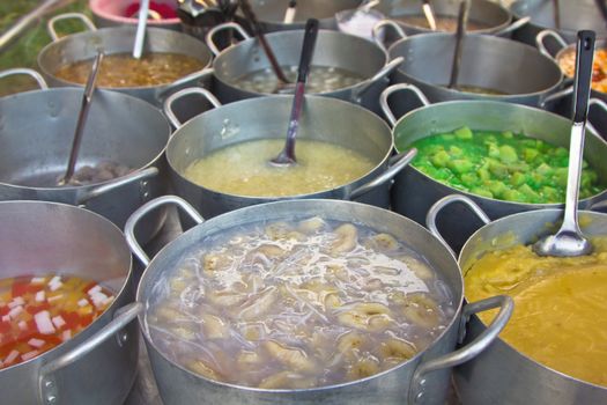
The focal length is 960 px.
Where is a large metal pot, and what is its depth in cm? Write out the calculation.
Position in the image: (274, 127)
Edge pixels: (170, 141), (413, 151)
Size in the image = sqrt((413 - 170)**2 + (151 - 141)**2) = 243 px
Real size ~ 36.2 cm
Distance from the camera = focal length * real size / size in the image = 960 * 36.2 / 243 = 143.0 cm
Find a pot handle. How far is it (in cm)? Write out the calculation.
Position in the image: (119, 184)
Edge pixels: (76, 199), (158, 170)
Size in the image = sqrt((158 - 76)**2 + (199 - 170)**2) = 87 px
Real size ~ 10.8 cm
Distance from the camera = focal length * real size / size in the image = 960 * 10.8 / 87 = 119.2 cm
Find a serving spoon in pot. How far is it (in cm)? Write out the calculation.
Position in the image: (570, 220)
Edge pixels: (563, 255), (586, 30)
Size in the image = sqrt((586 - 563)**2 + (255 - 30)**2) = 226 px
Real size ~ 28.1 cm
Distance from the camera = focal length * real size / size in the image = 960 * 28.1 / 226 = 119.4 cm
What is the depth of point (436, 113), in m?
1.474
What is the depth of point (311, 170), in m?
1.402
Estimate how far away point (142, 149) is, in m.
1.472
